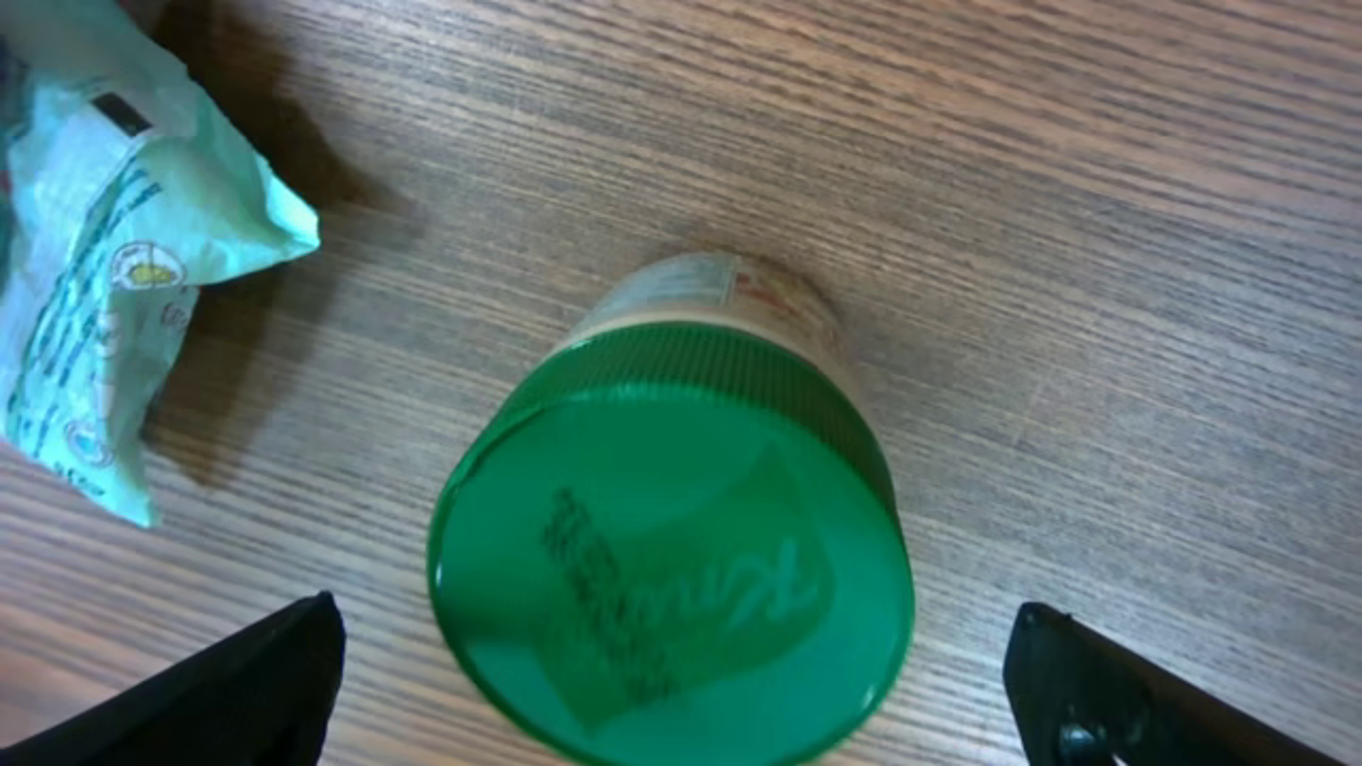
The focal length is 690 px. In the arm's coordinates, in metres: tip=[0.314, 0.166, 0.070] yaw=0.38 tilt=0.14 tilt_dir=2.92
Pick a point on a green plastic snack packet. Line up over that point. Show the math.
Green plastic snack packet: at (150, 211)
Spot straight below the gripper: (672, 635)
Offset right in the image ~ -0.108 m
Offset up in the image ~ 0.051 m
Image right, in the arm's axes = (cos(yaw), sin(yaw)) = (cos(0.38), sin(0.38)) = (0.929, 0.371)
Image up, in the arm's axes = (-sin(yaw), cos(yaw)) = (-0.371, 0.929)
Move = offset right * image right + offset up * image up = -0.108 * (0.929, 0.371) + 0.051 * (-0.371, 0.929) = (-0.119, 0.007) m
New position = tip + move = (0.314, 0.166) + (-0.119, 0.007) = (0.195, 0.173) m
Length of the move = sqrt((-0.119)**2 + 0.007**2) = 0.119 m
Already lined up (within 0.02 m)? 0.119 >= 0.02, so no
